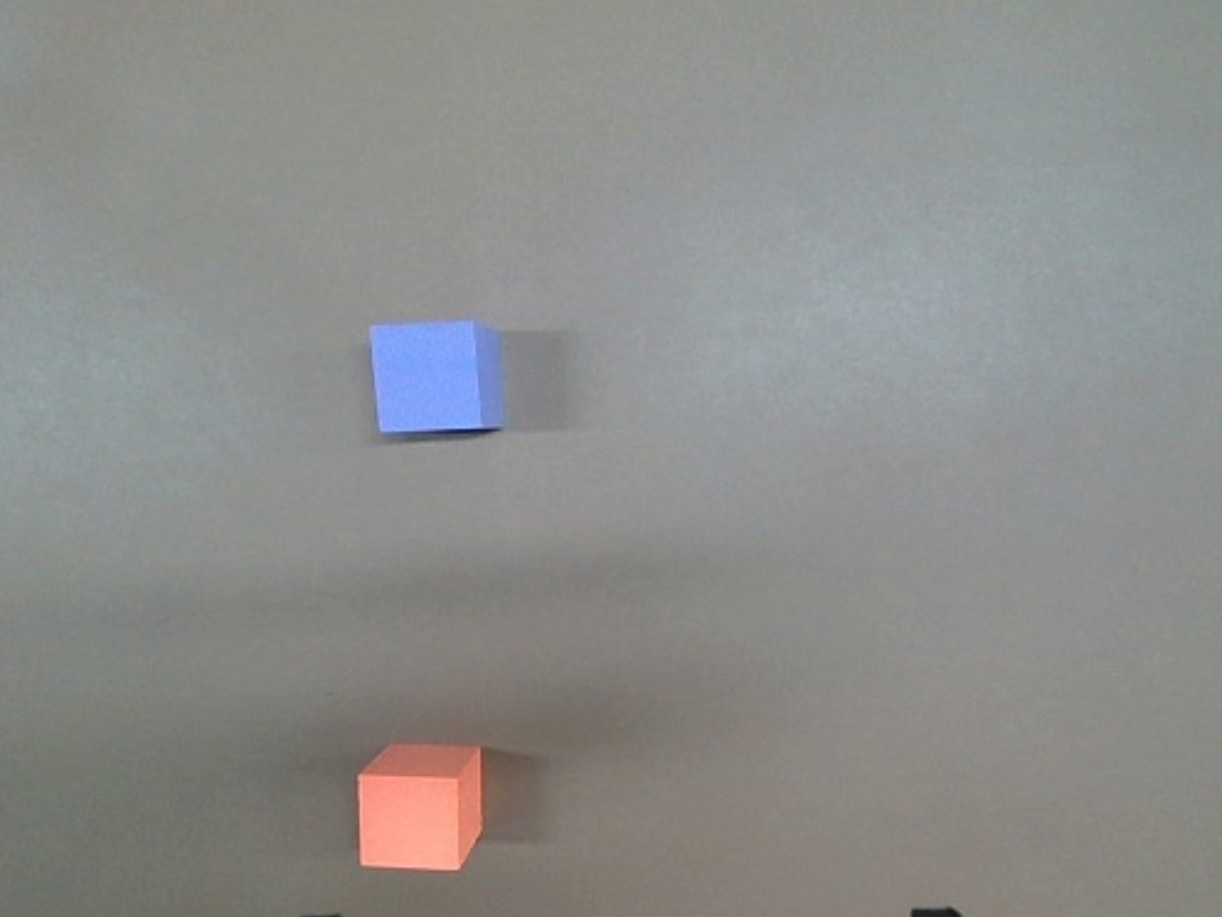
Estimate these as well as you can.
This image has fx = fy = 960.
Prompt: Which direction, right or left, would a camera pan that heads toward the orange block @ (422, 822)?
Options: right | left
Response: left

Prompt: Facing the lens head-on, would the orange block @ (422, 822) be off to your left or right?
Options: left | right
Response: right

